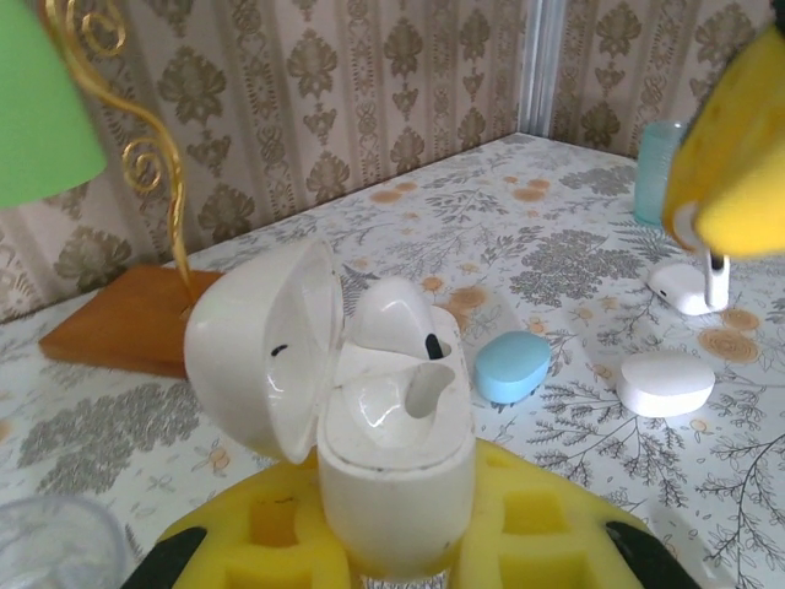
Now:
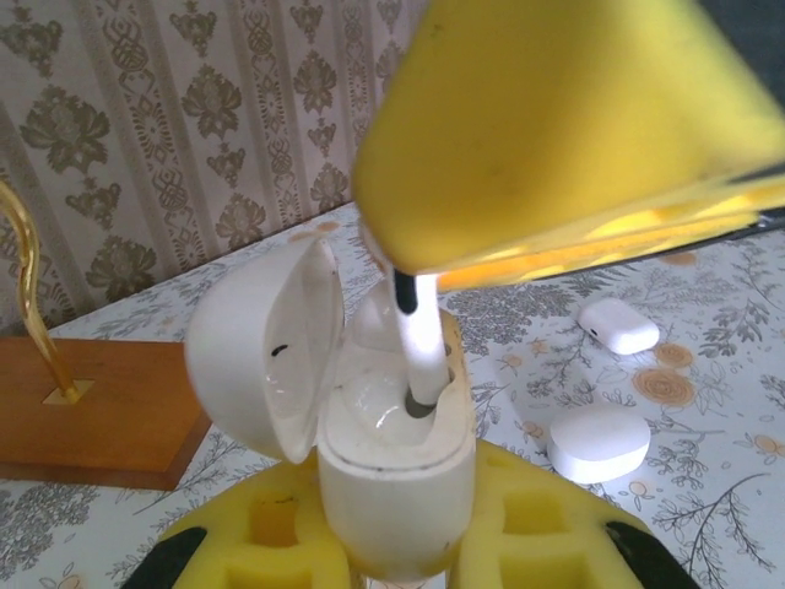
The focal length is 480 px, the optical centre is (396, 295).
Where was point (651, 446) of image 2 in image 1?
[713, 392]
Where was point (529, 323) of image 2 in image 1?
[599, 282]
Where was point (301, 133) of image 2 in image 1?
[386, 96]
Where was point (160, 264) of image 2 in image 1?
[257, 212]
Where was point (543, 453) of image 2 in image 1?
[612, 390]
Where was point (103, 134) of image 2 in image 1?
[220, 90]
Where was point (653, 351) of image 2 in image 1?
[719, 314]
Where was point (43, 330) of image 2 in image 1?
[185, 257]
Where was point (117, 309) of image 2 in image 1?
[223, 249]
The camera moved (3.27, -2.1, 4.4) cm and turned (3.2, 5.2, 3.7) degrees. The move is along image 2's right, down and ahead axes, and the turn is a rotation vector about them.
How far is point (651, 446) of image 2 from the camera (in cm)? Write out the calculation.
Match in image 1: (713, 392)
Lens distortion: small
Corrected for the turn = (713, 392) rotated by (-3.2, -5.2, -3.7) degrees = (663, 396)
Disparity in y = 396 − 446 = -50 px
Pixels from centre = 396 − 295 = 101 px
Depth = (focal length × move down − pixels from centre × move ahead) / disparity = (480 × (-2.1) − 101 × 4.4) / (-50) = (-1008 − 444.4) / (-50) = -1452.4 / (-50) = 29.0 cm
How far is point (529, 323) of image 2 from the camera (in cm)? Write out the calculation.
Match in image 1: (599, 282)
Lens distortion: small
Corrected for the turn = (599, 282) rotated by (-3.2, -5.2, -3.7) degrees = (549, 298)
Disparity in y = 298 − 323 = -25 px
Pixels from centre = 298 − 295 = 3 px
Depth = (focal length × move down − pixels from centre × move ahead) / disparity = (480 × (-2.1) − 3 × 4.4) / (-25) = (-1008 − 13.2) / (-25) = -1021.2 / (-25) = 40.8 cm
